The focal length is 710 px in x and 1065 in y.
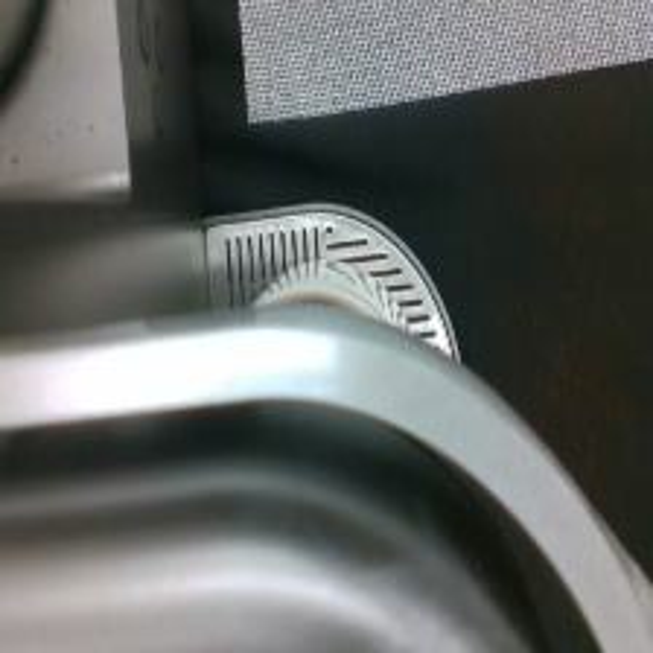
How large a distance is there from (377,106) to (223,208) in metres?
0.090

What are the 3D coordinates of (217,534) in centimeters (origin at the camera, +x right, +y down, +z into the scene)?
(-1.5, 1.7, 9.0)

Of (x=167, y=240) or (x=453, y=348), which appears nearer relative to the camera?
(x=167, y=240)

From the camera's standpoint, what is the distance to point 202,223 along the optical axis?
1.213 feet

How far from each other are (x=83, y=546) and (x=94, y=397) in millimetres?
15

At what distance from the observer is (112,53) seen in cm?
25.1

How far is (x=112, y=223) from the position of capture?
0.237 metres

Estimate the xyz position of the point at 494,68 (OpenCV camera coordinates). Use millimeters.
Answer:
(83, -91, 379)

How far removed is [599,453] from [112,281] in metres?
0.272

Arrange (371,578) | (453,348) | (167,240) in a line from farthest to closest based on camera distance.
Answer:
(453,348) > (167,240) > (371,578)

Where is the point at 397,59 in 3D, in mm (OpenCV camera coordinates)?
(32, -95, 380)

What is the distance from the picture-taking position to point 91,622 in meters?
0.088

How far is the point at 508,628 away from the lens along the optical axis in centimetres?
9.2

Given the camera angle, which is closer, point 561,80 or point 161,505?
point 161,505

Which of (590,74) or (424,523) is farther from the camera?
(590,74)

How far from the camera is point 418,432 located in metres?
0.098

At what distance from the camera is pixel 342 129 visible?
0.382 m

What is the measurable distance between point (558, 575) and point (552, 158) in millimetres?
306

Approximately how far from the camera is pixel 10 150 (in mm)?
254

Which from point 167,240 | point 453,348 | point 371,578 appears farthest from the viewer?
point 453,348

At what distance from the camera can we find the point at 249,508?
93mm

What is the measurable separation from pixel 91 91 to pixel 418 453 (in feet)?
0.627

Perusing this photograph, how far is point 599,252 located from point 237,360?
1.065ft
